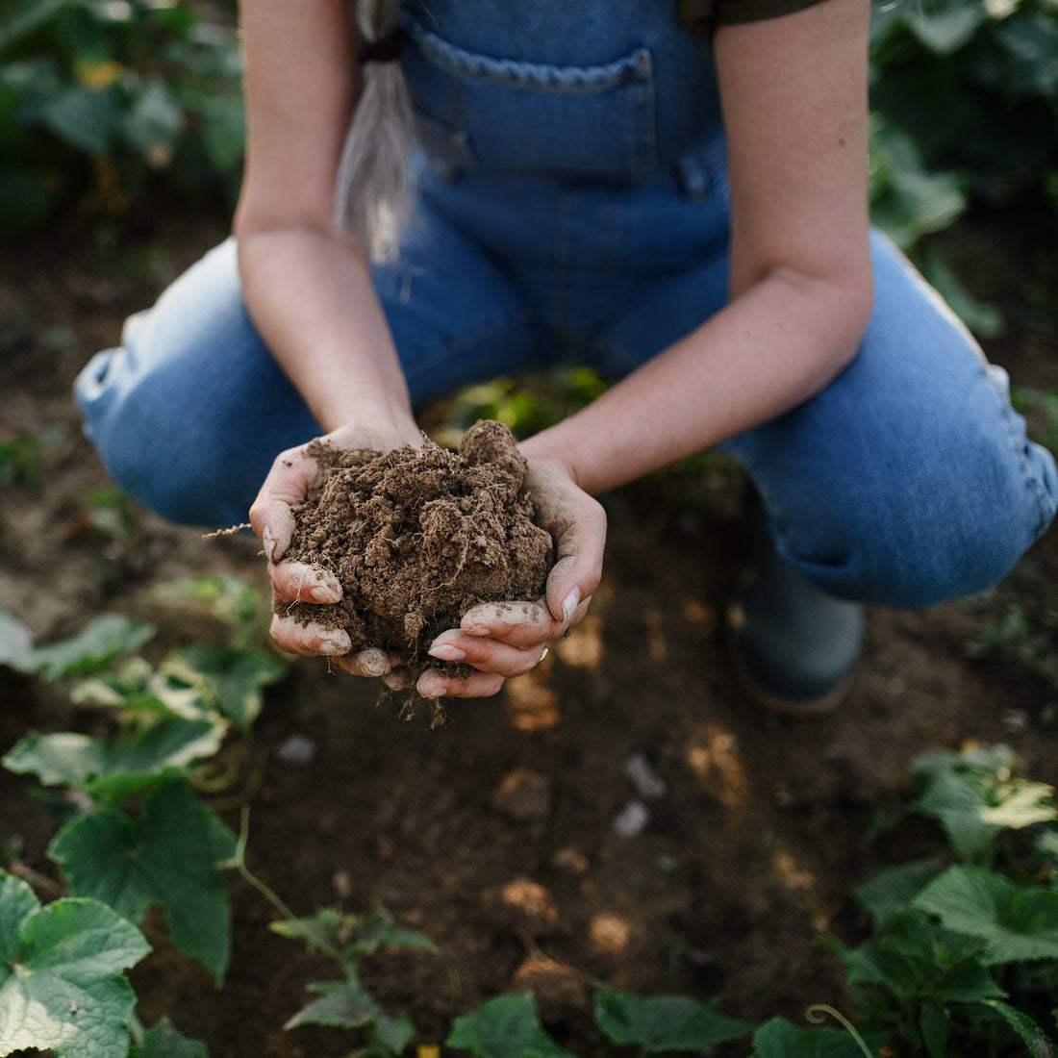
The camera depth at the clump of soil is 68.6 cm.
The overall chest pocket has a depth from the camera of 81.0 cm.
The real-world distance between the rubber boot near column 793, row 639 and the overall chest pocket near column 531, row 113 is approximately 45.2 cm.
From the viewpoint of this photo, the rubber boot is 97.1 cm away.
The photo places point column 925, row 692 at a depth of 102.5 cm.
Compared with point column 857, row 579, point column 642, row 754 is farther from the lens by 13.3 cm.
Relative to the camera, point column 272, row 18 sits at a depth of 77.8 cm.
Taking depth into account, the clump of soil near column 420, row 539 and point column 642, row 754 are 36.5 cm apart.
